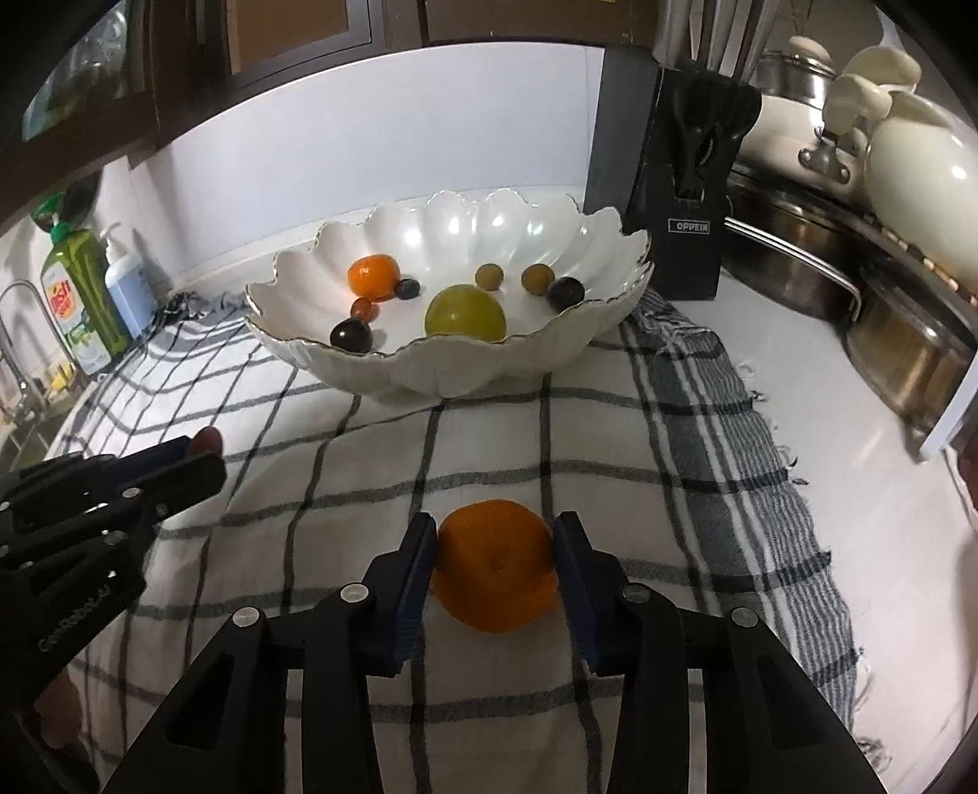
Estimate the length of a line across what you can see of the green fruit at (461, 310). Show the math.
Physical span ≈ 4.5 cm
Edge pixels: (428, 307), (504, 315)
Span in pixels = sqrt((504 - 428)^2 + (315 - 307)^2) = 76 px
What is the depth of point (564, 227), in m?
0.297
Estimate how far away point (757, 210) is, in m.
0.259
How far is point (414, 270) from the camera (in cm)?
33.2
